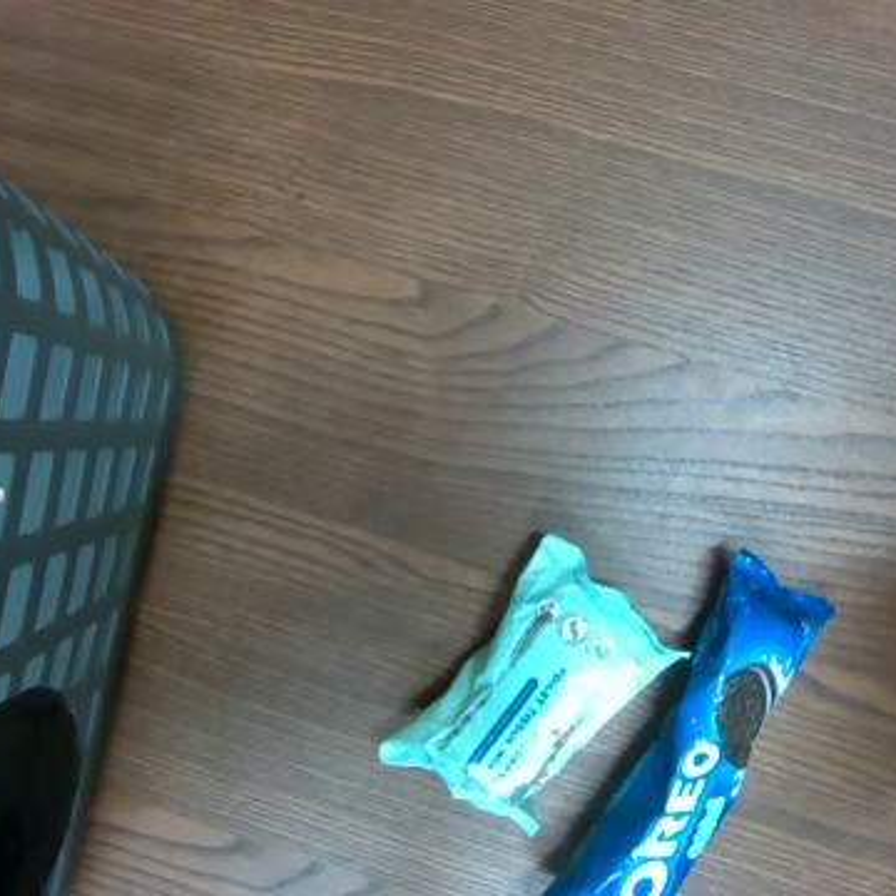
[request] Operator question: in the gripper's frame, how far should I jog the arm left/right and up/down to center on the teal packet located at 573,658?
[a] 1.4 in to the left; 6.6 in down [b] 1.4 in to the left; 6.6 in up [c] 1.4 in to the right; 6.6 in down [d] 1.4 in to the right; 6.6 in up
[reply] c
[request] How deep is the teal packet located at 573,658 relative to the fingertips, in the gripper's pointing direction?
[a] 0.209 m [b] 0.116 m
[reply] a
